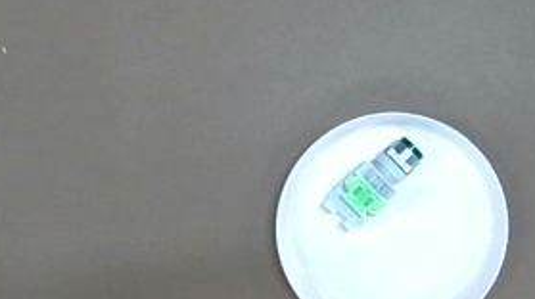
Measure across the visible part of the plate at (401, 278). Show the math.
Real size ≈ 18.4 cm
Opposite edges: (277, 228), (507, 228)
Apparent size = 507 − 277 = 230 px
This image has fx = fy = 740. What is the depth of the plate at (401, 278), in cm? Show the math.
Distance from the camera = focal length × real size ÷ apparent size = 740 × 18.4 ÷ 230 = 59.2 cm
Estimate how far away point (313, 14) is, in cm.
59.2
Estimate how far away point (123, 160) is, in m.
0.60
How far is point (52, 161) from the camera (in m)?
0.61
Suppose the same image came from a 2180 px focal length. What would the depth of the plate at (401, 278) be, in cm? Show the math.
Distance from the camera = focal length × real size ÷ apparent size = 2180 × 18.4 ÷ 230 = 174.4 cm
